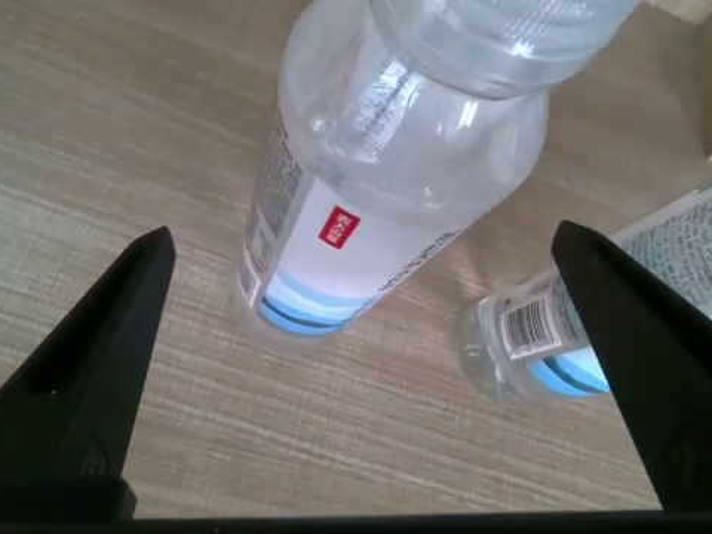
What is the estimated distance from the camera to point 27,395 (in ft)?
0.23

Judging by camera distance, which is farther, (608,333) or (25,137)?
(25,137)

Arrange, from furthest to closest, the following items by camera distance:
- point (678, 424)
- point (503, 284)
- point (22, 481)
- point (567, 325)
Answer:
point (503, 284) > point (567, 325) > point (678, 424) > point (22, 481)

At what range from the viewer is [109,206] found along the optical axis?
23.4 cm

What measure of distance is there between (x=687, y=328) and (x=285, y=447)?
176 mm

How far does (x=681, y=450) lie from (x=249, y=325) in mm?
168

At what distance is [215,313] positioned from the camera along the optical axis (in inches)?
9.21

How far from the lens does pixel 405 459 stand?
0.24 m

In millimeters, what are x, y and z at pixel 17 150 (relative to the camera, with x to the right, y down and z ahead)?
(-169, -58, 229)

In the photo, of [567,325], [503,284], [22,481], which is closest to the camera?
[22,481]

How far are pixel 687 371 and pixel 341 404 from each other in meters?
0.17

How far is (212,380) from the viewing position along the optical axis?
0.22 metres

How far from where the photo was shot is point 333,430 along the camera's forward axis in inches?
9.11

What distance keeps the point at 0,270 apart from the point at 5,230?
0.02m

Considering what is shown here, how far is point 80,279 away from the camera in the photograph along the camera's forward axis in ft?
0.72

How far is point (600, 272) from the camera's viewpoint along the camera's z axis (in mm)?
106

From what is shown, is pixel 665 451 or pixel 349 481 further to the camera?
pixel 349 481

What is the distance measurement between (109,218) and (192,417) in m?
0.10

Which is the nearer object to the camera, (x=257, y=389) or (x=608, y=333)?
(x=608, y=333)

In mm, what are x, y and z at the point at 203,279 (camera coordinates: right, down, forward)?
(-76, 6, 238)

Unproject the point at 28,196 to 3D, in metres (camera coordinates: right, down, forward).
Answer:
(-0.159, -0.034, 0.224)

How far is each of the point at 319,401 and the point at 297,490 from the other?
0.04 metres

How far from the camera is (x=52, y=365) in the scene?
0.08 m
